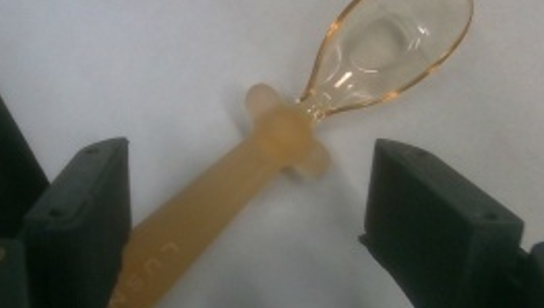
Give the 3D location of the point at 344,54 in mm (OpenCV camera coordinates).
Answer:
(20, -28, 128)

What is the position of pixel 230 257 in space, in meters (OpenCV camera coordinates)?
(-0.011, 0.027, 0.118)

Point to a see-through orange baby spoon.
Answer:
[309,129]

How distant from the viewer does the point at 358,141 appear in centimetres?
12.6

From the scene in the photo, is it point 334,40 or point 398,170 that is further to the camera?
point 334,40

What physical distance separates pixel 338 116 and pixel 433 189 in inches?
2.06

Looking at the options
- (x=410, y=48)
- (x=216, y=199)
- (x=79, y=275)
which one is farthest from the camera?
(x=410, y=48)

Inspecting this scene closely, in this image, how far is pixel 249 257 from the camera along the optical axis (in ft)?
0.389

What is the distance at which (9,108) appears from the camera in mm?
116

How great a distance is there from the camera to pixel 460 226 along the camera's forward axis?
0.071 metres

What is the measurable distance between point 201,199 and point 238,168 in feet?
0.040

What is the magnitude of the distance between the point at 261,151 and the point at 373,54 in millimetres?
44

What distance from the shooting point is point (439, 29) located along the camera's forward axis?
0.133 meters

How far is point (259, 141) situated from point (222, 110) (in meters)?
0.015

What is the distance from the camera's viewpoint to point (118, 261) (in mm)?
92

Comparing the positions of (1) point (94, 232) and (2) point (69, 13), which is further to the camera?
(2) point (69, 13)

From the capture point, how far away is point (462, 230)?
0.070m

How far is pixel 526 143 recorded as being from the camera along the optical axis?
0.432ft
